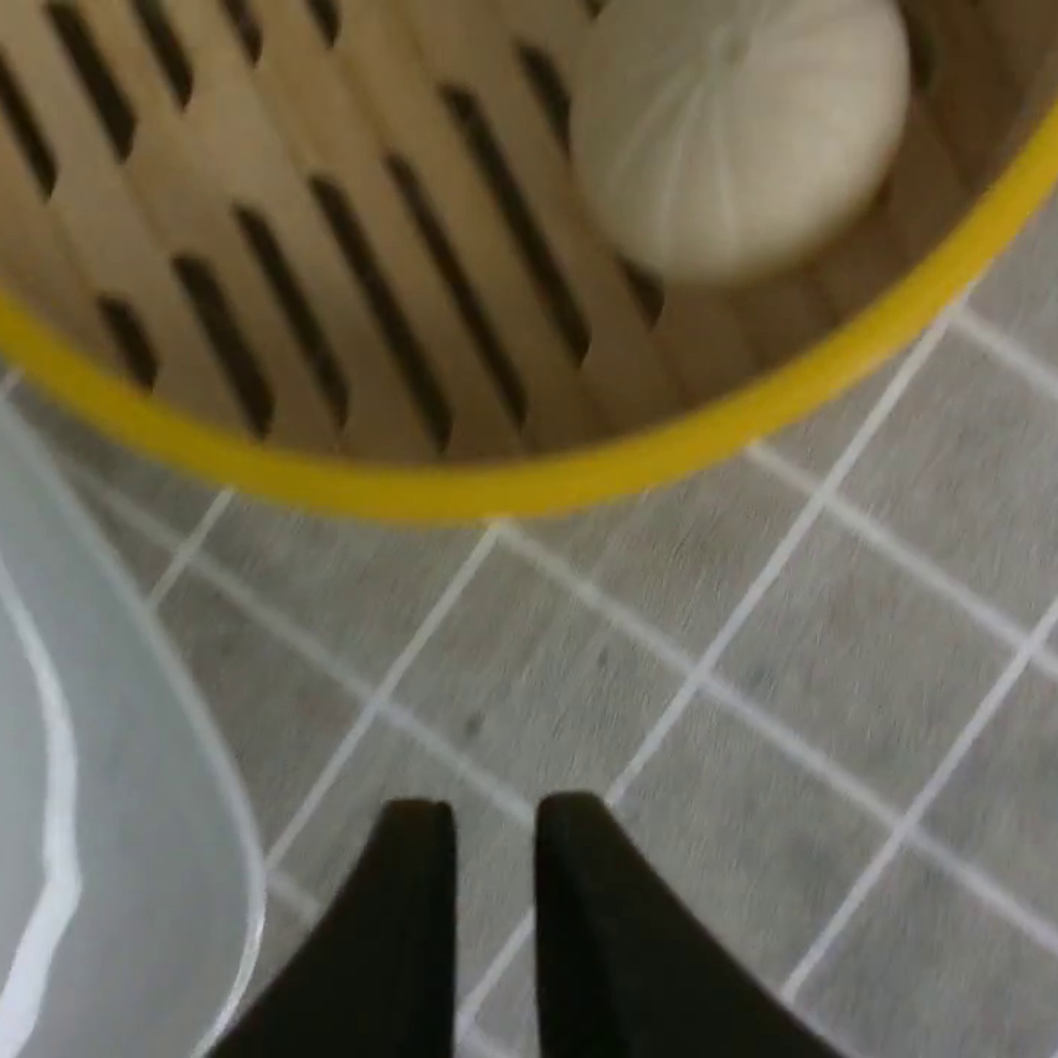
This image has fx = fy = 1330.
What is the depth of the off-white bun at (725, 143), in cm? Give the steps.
Physical size ≈ 5.2 cm
Endpoints: (570, 143), (898, 143)
Size in pixels = 898 − 570 = 328 px
Distance from the camera = focal length × physical size ÷ size in pixels = 1330 × 5.2 ÷ 328 = 21.1 cm
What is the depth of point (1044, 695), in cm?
26.0
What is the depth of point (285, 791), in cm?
26.9
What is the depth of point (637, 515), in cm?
26.5
